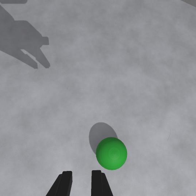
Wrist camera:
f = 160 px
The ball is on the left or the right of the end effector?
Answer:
right
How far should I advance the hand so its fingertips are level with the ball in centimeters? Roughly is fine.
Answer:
approximately 14cm
